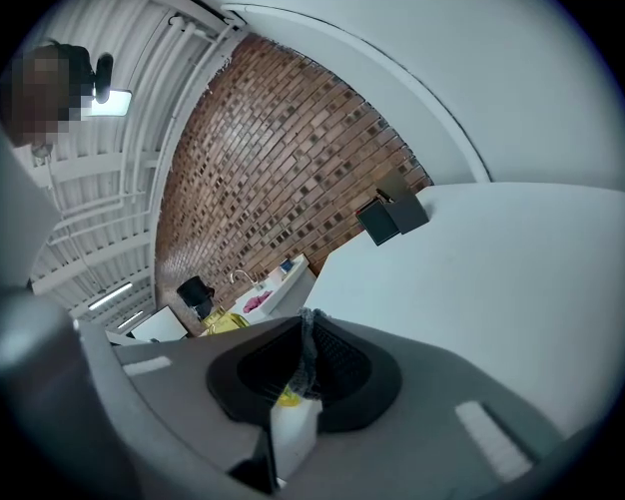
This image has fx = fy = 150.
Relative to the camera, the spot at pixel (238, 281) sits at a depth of 1.309 m.
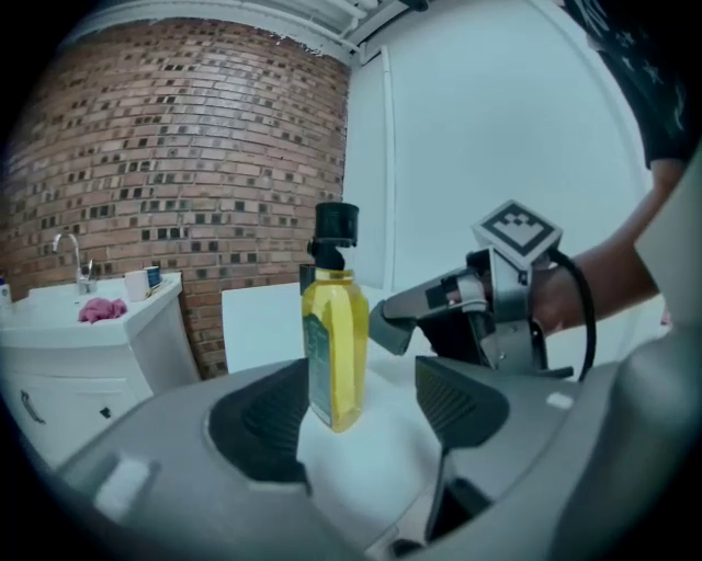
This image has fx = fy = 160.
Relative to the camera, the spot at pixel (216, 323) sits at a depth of 0.621 m.
